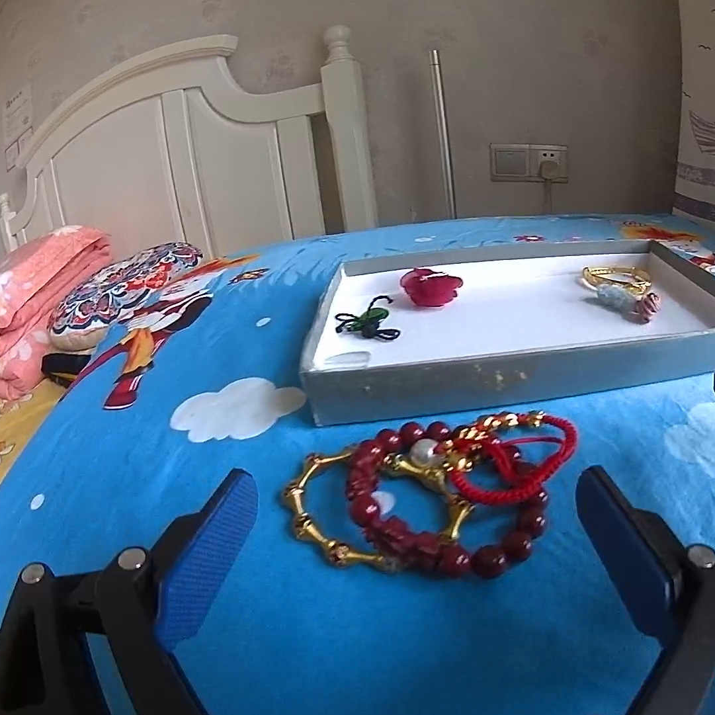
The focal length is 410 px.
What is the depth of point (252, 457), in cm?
18.8
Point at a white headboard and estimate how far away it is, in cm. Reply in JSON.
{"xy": [159, 151], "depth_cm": 80.5}
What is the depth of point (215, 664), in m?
0.10
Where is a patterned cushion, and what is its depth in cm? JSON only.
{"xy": [104, 300], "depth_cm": 56.2}
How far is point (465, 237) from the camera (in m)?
0.48
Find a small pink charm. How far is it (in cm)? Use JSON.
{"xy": [431, 288], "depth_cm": 29.8}
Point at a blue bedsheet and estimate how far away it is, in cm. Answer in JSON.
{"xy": [358, 676], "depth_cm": 9.8}
